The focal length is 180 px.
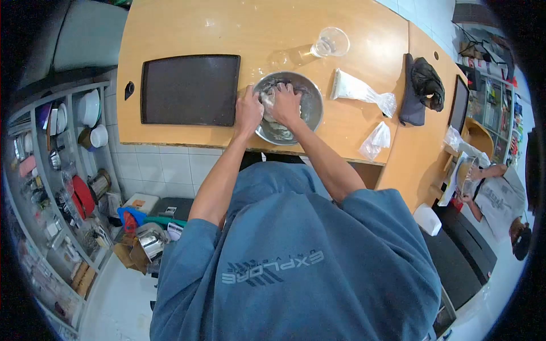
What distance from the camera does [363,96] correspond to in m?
0.498

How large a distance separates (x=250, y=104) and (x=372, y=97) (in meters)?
0.412

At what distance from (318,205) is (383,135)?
0.481m

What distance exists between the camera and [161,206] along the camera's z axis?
129.8 cm

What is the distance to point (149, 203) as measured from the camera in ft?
4.238

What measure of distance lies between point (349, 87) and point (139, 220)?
1623 millimetres

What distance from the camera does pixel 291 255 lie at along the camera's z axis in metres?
0.232

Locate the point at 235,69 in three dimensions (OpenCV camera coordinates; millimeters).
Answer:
(-121, -327, 481)

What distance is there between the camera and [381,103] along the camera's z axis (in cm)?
49.5

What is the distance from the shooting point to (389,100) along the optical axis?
1.621 feet

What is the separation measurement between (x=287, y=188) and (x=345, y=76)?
0.413 m

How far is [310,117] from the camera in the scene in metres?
0.527

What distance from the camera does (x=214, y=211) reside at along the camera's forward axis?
32.6cm

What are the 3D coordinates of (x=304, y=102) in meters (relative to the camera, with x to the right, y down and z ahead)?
(0.102, -0.226, 0.532)

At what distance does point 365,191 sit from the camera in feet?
1.002

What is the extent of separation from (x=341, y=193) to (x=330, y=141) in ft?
0.996

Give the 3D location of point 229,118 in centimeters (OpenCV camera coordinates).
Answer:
(-13.9, -17.2, 53.2)
